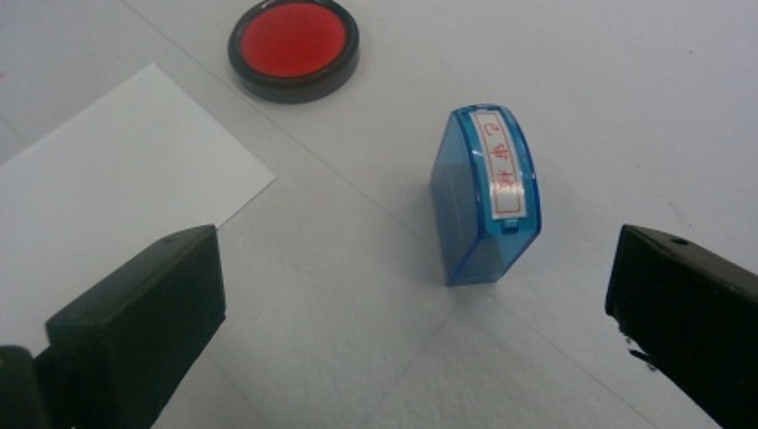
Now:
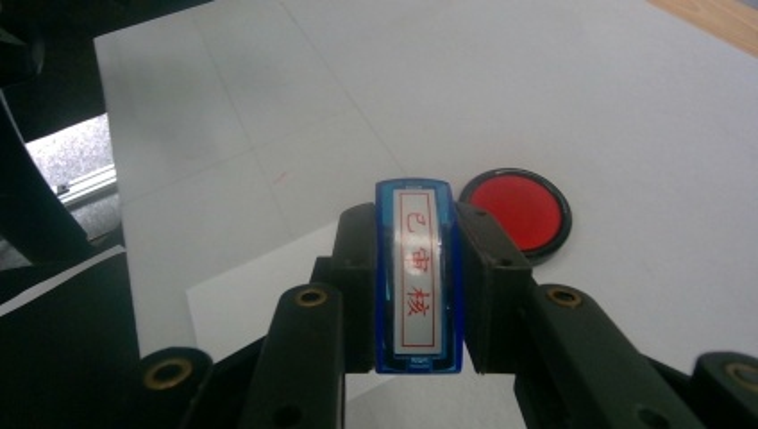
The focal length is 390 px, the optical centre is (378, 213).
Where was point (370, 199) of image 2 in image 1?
[129, 75]
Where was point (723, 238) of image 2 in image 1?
[513, 17]
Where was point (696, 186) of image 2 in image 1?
out of view
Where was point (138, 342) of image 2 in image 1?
out of view
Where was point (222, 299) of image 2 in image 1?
out of view
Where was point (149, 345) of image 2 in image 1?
out of view
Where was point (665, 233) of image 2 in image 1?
[460, 26]
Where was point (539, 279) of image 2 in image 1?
[338, 104]
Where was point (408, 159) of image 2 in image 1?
[170, 21]
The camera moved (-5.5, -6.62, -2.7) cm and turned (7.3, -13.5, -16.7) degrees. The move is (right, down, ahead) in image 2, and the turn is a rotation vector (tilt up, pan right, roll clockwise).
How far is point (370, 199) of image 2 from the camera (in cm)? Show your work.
In image 1: (129, 75)
Lens distortion: small
With the camera's turn undone = (129, 75) rotated by (-7.3, 13.5, 16.7) degrees = (284, 95)
Parallax in y = 95 - 199 = -104 px
Pixels from centre = 95 - 213 = -118 px
Depth = (focal length × move down - pixels from centre × move ahead) / parallax = (390 × (-6.62) - (-118) × (-2.7)) / (-104) = (-2581.8 - 318.6) / (-104) = -2900.4 / (-104) = 27.9 cm
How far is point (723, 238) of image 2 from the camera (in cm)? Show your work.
In image 1: (513, 17)
Lens distortion: small
With the camera's turn undone = (513, 17) rotated by (-7.3, 13.5, 16.7) degrees = (666, 117)
Parallax in y = 117 - 238 = -121 px
Pixels from centre = 117 - 213 = -96 px
Depth = (focal length × move down - pixels from centre × move ahead) / parallax = (390 × (-6.62) - (-96) × (-2.7)) / (-121) = (-2581.8 - 259.2) / (-121) = -2841 / (-121) = 23.5 cm
